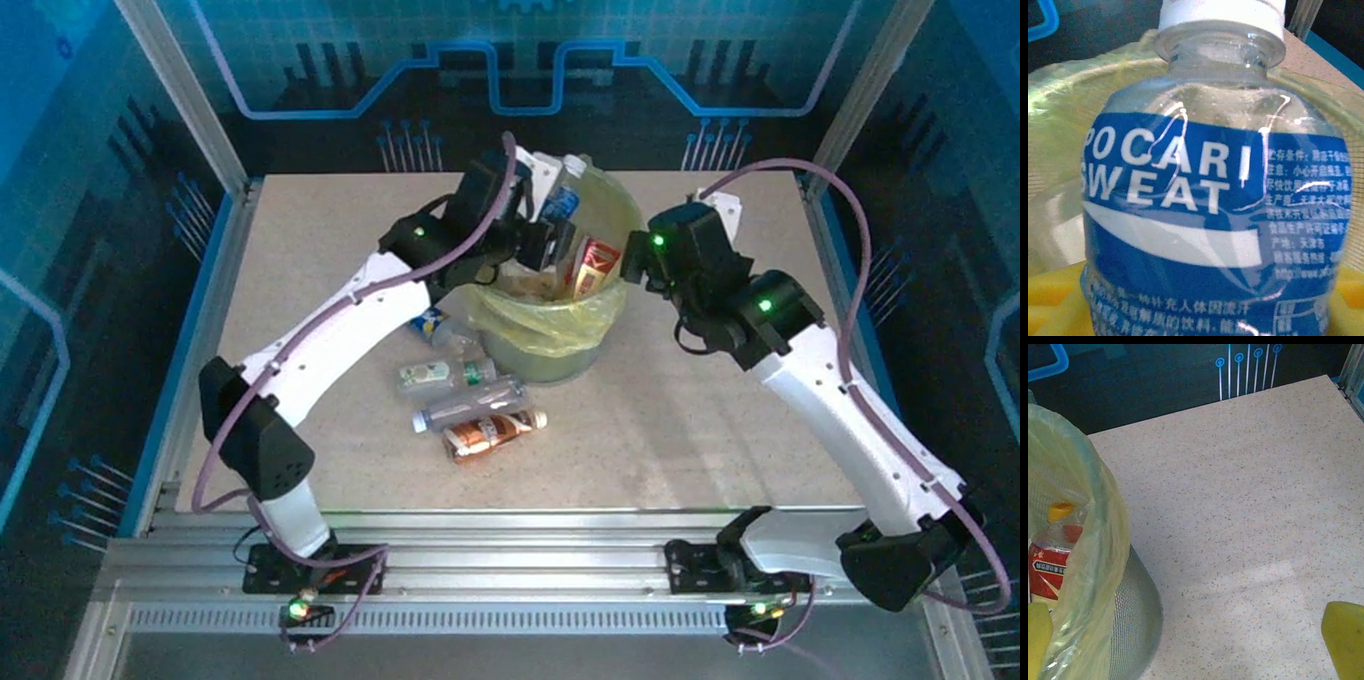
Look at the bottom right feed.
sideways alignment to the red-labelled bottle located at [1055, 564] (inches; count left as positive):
+3.5
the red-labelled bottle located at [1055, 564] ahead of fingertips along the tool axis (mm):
86
